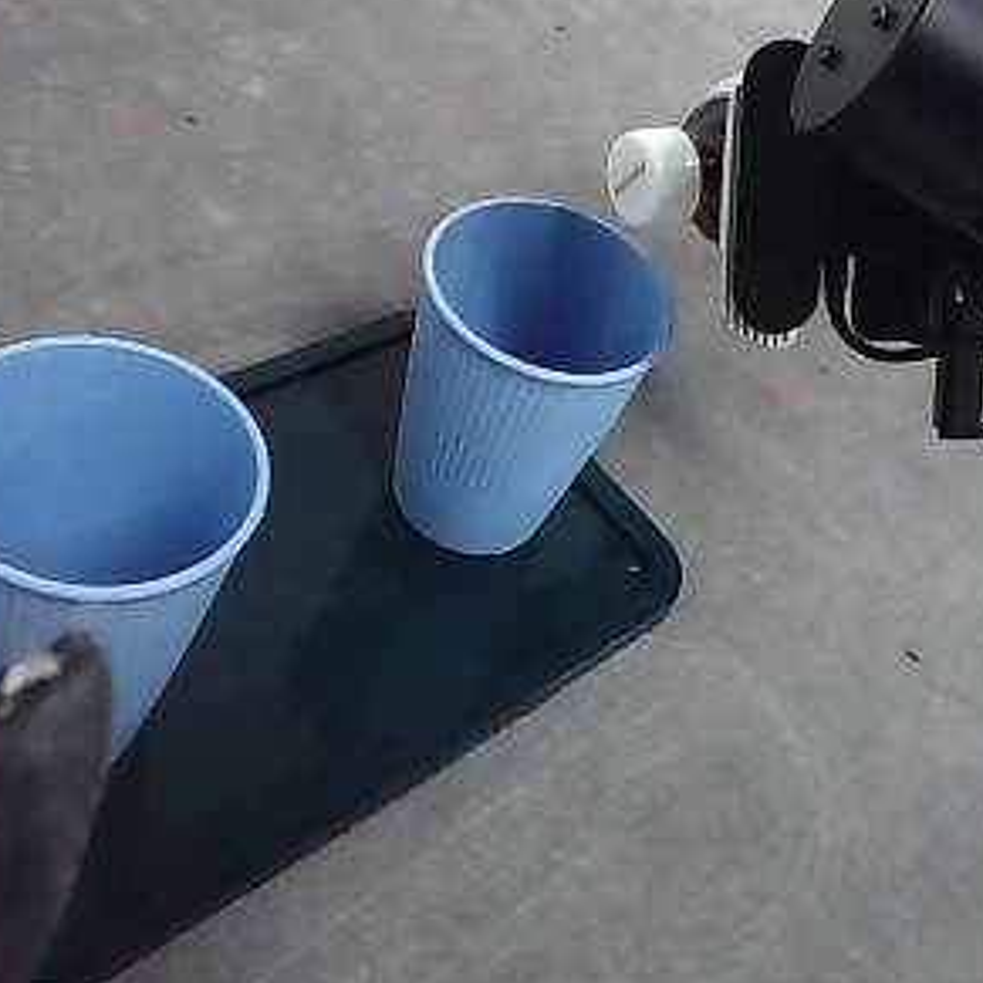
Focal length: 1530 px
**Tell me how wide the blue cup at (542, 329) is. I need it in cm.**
7.1

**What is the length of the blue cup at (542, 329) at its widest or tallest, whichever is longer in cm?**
12.3

